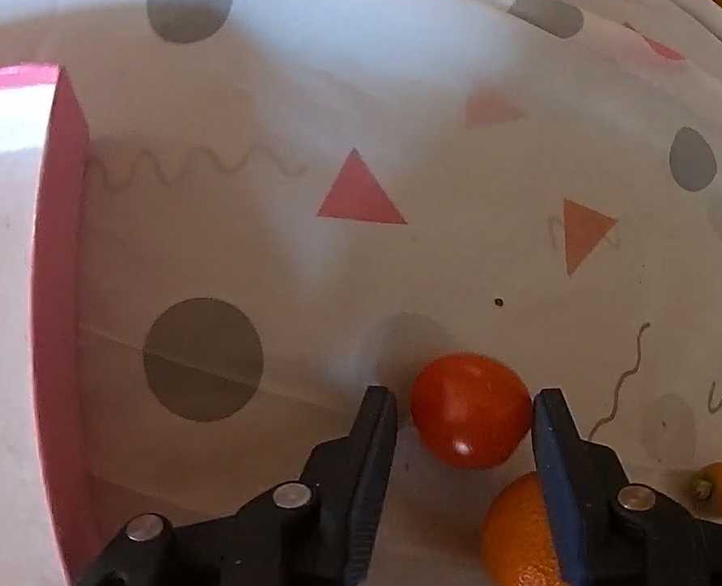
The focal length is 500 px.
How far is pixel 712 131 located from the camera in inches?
7.26

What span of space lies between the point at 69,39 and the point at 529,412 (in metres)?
0.184

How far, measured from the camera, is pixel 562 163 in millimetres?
171

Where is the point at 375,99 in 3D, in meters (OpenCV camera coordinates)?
(0.003, -0.064, 0.157)

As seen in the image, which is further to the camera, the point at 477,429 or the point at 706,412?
the point at 706,412

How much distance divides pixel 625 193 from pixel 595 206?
20 millimetres

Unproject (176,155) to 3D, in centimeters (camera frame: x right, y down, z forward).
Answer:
(-5.5, -3.8, 13.4)

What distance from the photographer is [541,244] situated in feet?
0.518

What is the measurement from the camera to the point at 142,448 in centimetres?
10.9

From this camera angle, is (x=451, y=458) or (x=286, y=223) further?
(x=286, y=223)

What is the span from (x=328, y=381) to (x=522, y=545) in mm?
62

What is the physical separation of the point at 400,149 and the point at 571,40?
0.089 m

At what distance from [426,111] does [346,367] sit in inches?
3.58

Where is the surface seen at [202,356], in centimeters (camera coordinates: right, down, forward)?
(-4.0, 1.6, 12.0)

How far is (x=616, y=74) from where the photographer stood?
0.565ft

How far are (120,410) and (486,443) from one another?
0.088 meters

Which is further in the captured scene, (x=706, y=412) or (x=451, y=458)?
(x=706, y=412)

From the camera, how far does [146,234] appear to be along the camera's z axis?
125 millimetres

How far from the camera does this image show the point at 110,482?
0.341 feet

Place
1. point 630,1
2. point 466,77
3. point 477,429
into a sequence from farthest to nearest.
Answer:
point 630,1
point 466,77
point 477,429

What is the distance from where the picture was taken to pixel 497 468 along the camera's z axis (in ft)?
0.424

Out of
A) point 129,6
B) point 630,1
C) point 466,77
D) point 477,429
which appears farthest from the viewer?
point 630,1

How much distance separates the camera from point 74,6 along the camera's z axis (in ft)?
0.432
